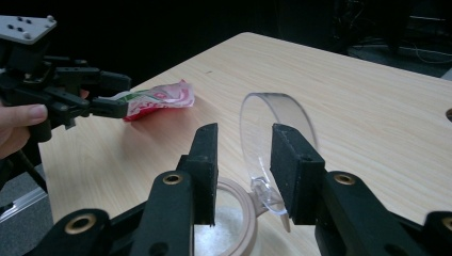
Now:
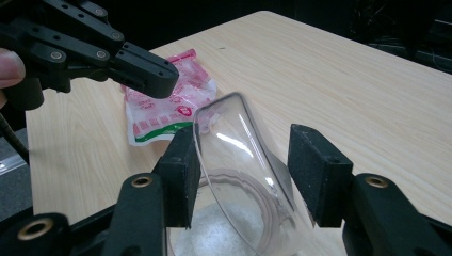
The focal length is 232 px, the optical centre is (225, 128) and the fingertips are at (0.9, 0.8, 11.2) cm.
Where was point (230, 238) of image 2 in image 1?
[222, 233]
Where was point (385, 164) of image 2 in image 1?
[356, 158]
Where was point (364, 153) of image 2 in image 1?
[338, 150]
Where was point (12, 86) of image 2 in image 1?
[39, 124]
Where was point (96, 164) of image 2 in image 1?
[107, 189]
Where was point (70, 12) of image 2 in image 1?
[70, 70]
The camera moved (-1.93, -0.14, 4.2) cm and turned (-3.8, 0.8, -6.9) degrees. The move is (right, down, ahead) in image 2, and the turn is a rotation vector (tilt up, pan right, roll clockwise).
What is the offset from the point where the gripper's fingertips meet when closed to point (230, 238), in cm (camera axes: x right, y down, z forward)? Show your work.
In image 1: (222, 233)
Lens distortion: small
Without the rotation = (222, 233) rotated by (3.8, -0.8, 6.9) degrees = (208, 214)
Shift in y = 214 - 238 = -24 px
Pixels from centre = 214 - 128 = 86 px
Depth = (focal length · move down - pixels from centre · move ahead) / shift = (232 · (-0.14) - 86 · 4.2) / (-24) = (-32.48 - 361.2) / (-24) = -393.68 / (-24) = 16.4 cm
Right of the camera = (x - centre x) · depth / focal length = (230 - 225) · 16.4 / 232 = 0.4 cm
Down from the camera = (y - centre y) · depth / focal length = (238 - 128) · 16.4 / 232 = 7.8 cm
Offset = (right, down, depth) - fingertips = (0.4, 7.8, 16.4) - (0.9, 0.8, 11.2) = (-0.5, 7.0, 5.2) cm
Between the fingers? no
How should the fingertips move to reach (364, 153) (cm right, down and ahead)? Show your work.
In image 1: (338, 150)
Lens distortion: small
Without the rotation = (338, 150) rotated by (3.8, -0.8, 6.9) degrees = (331, 148)
Shift in x = 331 - 364 = -33 px
Pixels from centre = 331 - 225 = 106 px
Depth = (focal length · move right - pixels from centre · move ahead) / shift = (232 · (-1.93) - 106 · 4.2) / (-33) = (-447.76 - 445.2) / (-33) = -892.96 / (-33) = 27.1 cm
Right of the camera ≈ 16.4 cm
Down from the camera ≈ 2.9 cm
Offset = (right, down, depth) - fingertips = (16.4, 2.9, 27.1) - (0.9, 0.8, 11.2) = (15.5, 2.1, 15.9) cm
Between the fingers? no
